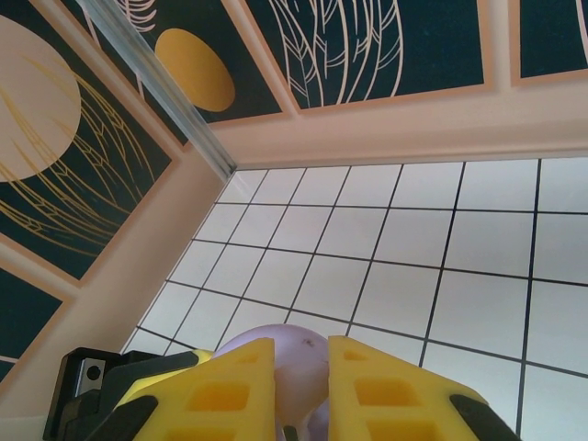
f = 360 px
- If you stretched a string from the spot at <66, 206> straight to the spot at <282, 110>, how long would it be? Roughly is fine.
- 43 cm.
- What depth does the camera see the spot at <66, 206> at? Roughly is fine.
- 63 cm.
- the depth at the spot at <384, 214>? Roughly is fine.
- 58 cm.
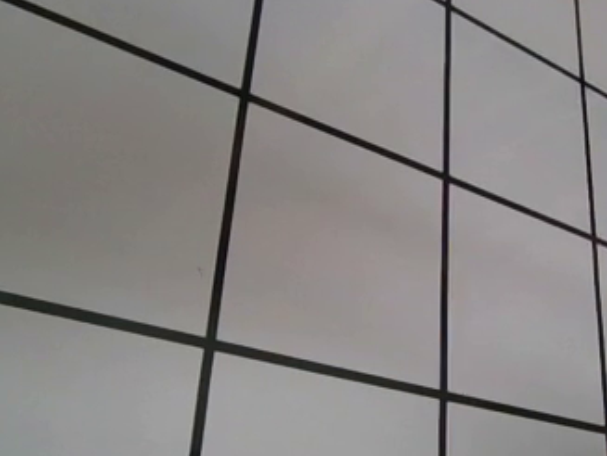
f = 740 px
- If you stretched a string from the spot at <466, 214> straight to the spot at <210, 241>, how long would it be? Roughly is fine.
- 13 cm.
- What depth does the camera see the spot at <466, 214> at? Roughly is fine.
- 33 cm.
- the depth at the spot at <485, 371>? Roughly is fine.
- 30 cm.
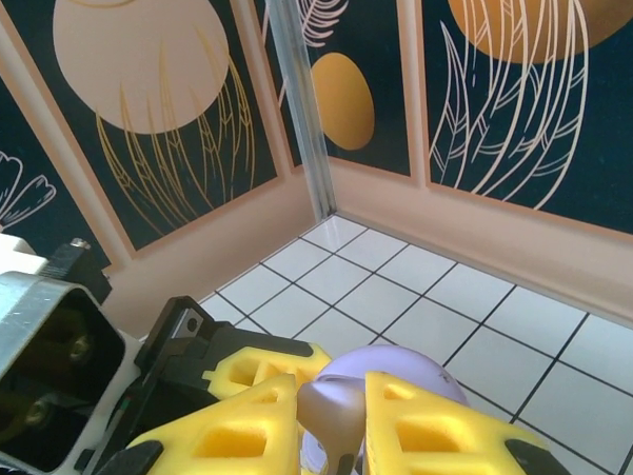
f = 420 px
- If you stretched a string from the spot at <103, 173> straight to the spot at <613, 132>, how long would it be? Roughly is fine.
- 68 cm.
- What depth does the camera see the spot at <601, 119> at? Roughly is fine.
- 46 cm.
- the depth at the spot at <521, 398>? Roughly is fine.
- 47 cm.
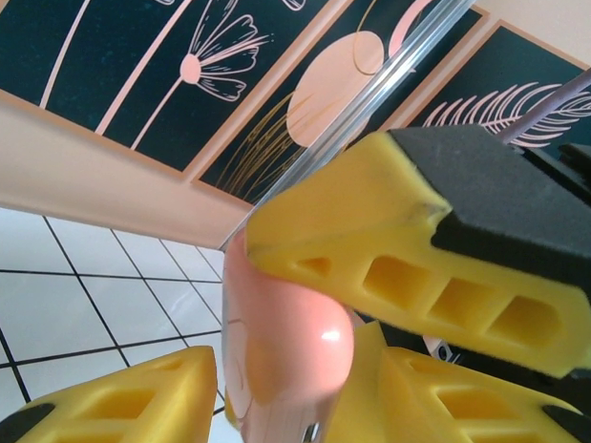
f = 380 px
- If you stretched a string from the spot at <156, 85> straight to the spot at <282, 68>, how long would it be? Roughly is fine.
- 21 cm.
- What depth does the camera see the spot at <234, 397> at? Roughly is fine.
- 9 cm.
- the depth at the spot at <531, 94>? Roughly is fine.
- 70 cm.
